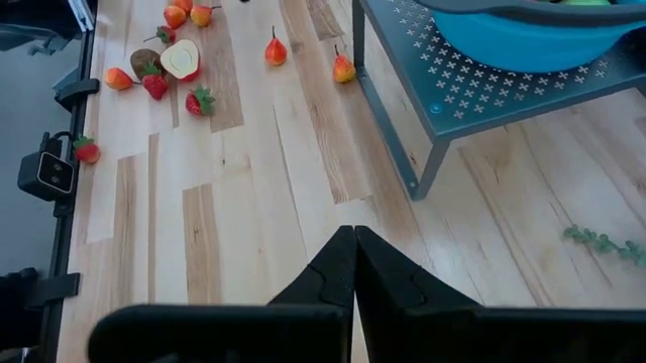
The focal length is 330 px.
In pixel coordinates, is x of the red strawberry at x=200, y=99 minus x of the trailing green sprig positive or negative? Negative
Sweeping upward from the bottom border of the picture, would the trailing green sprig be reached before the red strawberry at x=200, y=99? Yes
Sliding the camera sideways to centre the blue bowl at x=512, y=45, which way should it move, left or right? Right
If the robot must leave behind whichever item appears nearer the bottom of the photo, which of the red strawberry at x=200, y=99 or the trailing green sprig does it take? The red strawberry
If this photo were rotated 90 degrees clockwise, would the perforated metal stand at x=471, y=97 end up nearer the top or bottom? Bottom
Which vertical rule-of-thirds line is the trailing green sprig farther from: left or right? Left
